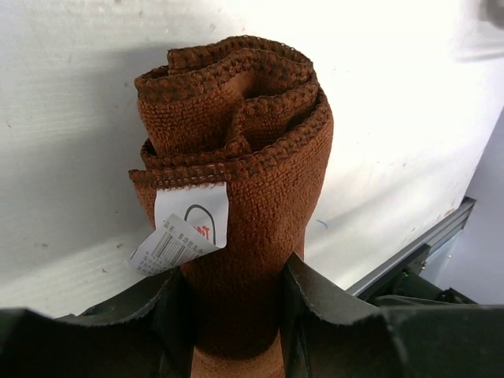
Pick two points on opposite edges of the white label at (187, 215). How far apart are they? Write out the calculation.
Actual size ≈ 2.3 cm
Endpoints: (154, 215), (227, 215)
Size in pixels = 227 − 154 = 73 px
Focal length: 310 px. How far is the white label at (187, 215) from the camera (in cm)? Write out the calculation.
Distance from the camera = focal length × actual size ÷ size in pixels = 310 × 2.3 ÷ 73 = 9.8 cm
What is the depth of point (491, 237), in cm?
63.4
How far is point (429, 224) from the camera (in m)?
0.52
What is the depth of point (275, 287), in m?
0.12
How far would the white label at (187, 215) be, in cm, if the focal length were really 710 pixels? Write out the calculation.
Distance from the camera = focal length × actual size ÷ size in pixels = 710 × 2.3 ÷ 73 = 22.4 cm
